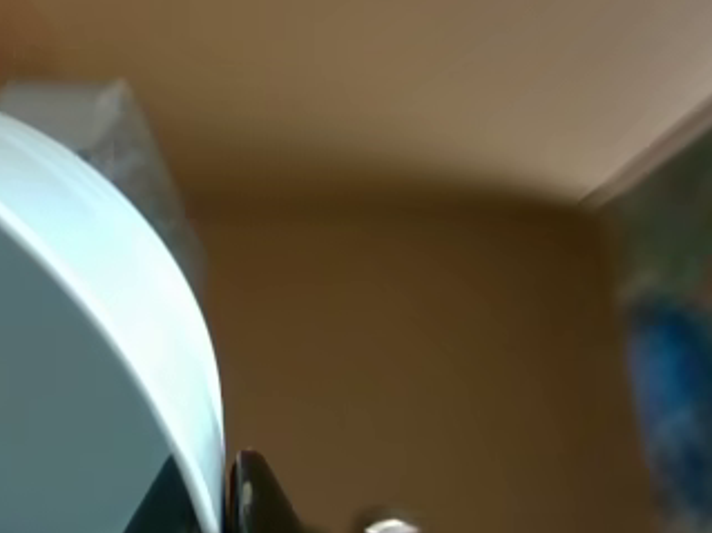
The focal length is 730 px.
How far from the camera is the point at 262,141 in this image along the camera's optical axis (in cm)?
89.5

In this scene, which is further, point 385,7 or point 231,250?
point 231,250

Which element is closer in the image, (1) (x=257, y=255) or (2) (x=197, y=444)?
(2) (x=197, y=444)

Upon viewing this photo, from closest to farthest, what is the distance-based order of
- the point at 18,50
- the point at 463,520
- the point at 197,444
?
the point at 197,444, the point at 18,50, the point at 463,520

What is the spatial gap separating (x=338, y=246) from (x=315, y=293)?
0.275 feet

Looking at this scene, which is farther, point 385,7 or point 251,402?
point 251,402

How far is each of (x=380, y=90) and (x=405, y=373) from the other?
48.6cm

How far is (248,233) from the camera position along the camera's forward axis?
1.181 metres

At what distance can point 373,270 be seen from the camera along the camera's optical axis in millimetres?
1168

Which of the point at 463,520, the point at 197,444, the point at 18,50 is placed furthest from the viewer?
the point at 463,520

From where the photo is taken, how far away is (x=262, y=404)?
3.651 feet

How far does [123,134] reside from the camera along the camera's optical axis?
0.680 m

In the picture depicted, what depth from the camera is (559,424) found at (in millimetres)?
1110

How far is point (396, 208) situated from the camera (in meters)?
1.137

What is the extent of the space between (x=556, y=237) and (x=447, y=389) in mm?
288

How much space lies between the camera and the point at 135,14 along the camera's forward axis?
2.116 ft

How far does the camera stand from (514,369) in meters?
1.129

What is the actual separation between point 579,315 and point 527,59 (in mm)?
504

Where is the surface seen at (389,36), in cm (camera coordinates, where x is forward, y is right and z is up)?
(70.2, 3.0, 22.1)

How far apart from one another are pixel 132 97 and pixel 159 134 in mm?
92

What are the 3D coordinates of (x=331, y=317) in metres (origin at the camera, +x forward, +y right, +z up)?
(1.145, -0.042, -0.079)

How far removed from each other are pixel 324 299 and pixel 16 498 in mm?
1028

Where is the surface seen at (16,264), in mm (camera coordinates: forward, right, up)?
(114, -57, 0)
